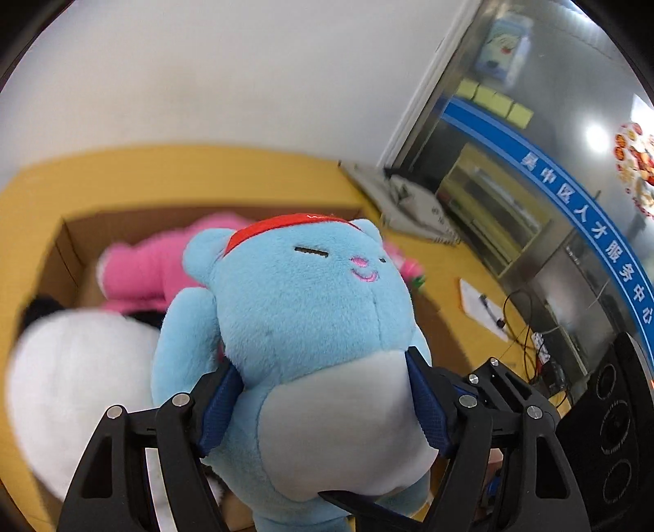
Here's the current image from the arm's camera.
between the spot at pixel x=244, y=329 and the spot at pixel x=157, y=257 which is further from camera The spot at pixel x=157, y=257.
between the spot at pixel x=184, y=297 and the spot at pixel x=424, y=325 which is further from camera The spot at pixel x=424, y=325.
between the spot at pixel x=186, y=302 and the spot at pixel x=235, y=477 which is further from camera The spot at pixel x=186, y=302.
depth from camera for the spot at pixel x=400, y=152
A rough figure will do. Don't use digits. Ninety-two centimetres.
